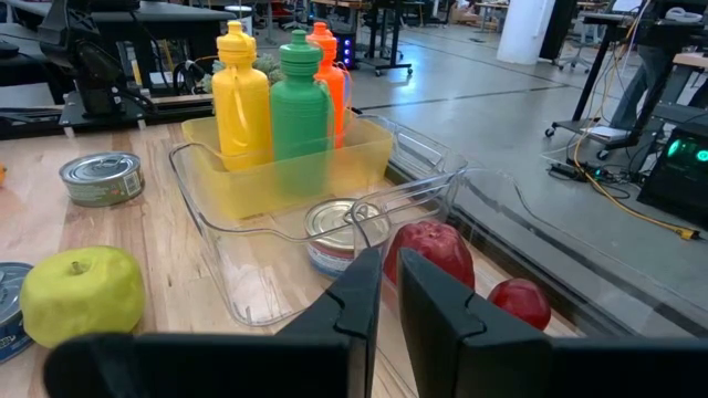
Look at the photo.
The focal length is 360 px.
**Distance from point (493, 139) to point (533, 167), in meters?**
That's roughly 0.541 meters.

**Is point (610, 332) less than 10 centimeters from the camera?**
Nope.

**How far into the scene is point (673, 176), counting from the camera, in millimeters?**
Close to 2182 millimeters.

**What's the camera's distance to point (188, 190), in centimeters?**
Close to 47.6 centimeters.

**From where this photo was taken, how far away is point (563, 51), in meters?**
6.137 meters, roughly.

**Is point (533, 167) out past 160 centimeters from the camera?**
Yep.

